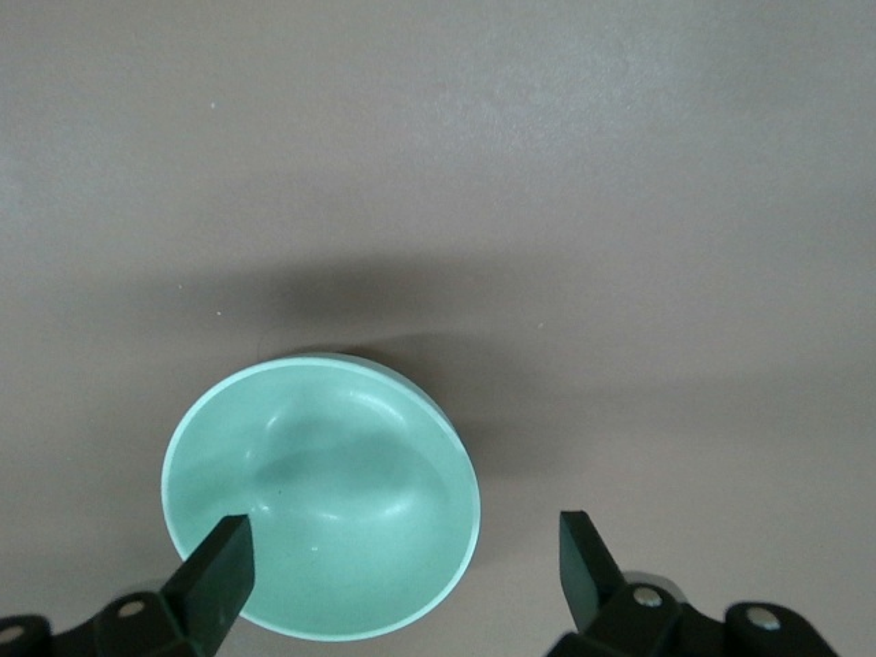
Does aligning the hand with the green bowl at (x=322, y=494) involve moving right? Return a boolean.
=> False
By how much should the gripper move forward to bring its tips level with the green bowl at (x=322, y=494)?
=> 0.103 m.
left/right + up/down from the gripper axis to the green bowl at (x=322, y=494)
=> Left by 0.049 m and down by 0.036 m.
